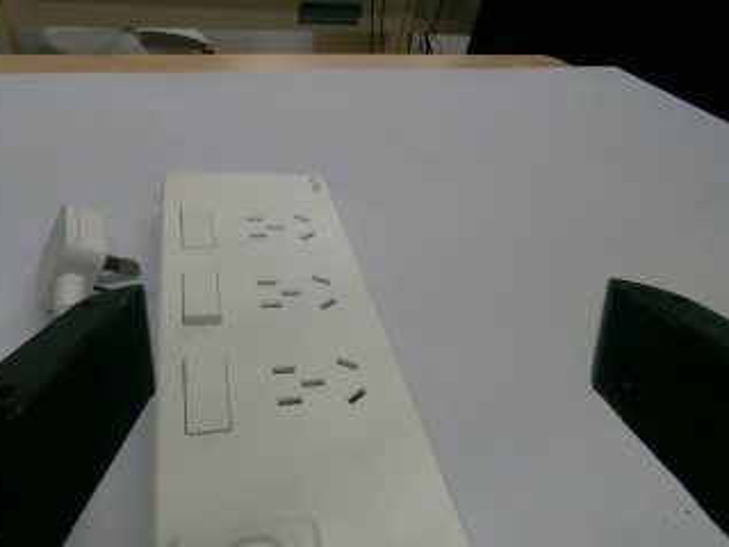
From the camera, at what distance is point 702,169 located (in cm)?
46.3

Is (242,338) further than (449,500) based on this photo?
Yes

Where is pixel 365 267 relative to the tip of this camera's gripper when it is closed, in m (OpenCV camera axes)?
(0.000, -0.011, 0.149)

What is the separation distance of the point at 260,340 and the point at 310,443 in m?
0.044

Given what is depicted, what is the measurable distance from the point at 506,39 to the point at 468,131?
1.352 meters

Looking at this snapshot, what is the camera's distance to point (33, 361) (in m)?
0.066

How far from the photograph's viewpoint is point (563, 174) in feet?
1.308

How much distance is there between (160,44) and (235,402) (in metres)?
1.892

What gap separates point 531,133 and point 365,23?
1.337 m

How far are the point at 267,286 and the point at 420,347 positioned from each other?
7.6 centimetres

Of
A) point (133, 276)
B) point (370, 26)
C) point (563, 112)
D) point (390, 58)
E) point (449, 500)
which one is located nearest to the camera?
point (449, 500)

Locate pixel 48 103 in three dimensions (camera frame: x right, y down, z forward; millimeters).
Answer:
(-217, -117, 321)

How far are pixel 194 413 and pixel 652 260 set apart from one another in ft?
0.980

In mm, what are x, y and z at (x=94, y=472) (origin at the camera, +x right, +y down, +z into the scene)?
(-43, 31, 74)

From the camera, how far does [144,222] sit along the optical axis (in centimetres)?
25.0

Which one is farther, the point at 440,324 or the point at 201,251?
the point at 440,324

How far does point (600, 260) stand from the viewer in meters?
0.315

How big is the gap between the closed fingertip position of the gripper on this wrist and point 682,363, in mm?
60

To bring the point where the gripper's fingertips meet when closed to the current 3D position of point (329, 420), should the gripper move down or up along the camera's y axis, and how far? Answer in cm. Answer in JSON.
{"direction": "down", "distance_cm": 4.0}

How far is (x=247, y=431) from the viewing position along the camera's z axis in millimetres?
150

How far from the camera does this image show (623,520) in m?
0.186

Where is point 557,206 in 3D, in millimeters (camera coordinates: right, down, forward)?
(133, -47, 358)

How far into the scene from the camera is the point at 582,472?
0.197 meters

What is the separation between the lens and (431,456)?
0.158 m

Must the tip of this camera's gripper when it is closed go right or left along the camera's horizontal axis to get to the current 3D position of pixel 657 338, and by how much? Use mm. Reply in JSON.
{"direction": "right", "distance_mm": 47}

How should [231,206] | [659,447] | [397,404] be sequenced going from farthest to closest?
[231,206] > [397,404] > [659,447]
